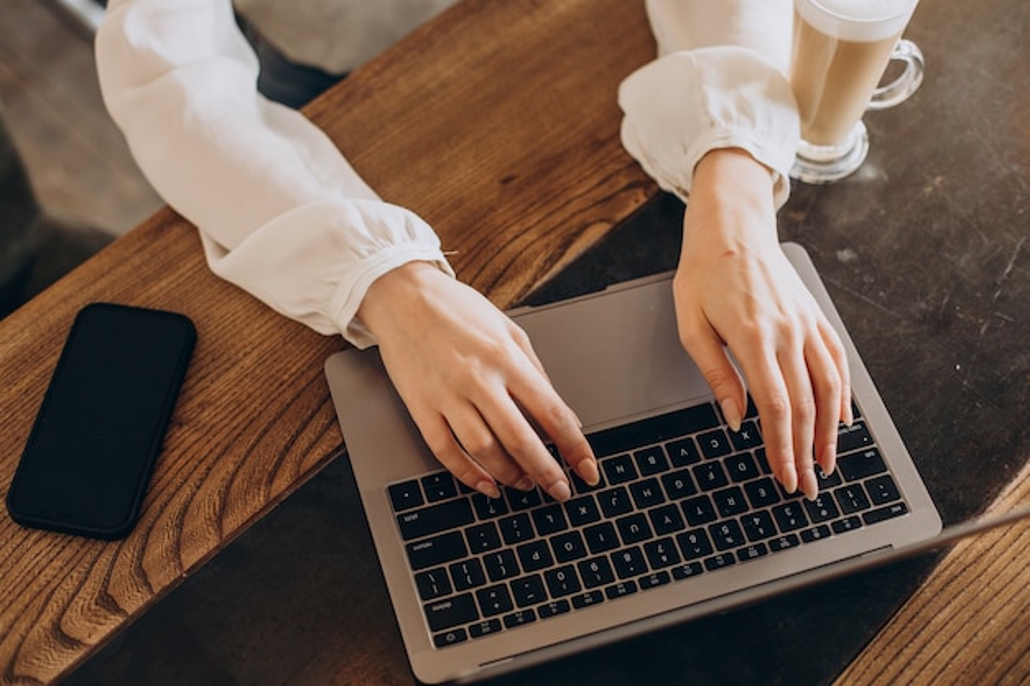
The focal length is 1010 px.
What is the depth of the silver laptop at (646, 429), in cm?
65.3
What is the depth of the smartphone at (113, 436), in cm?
68.1
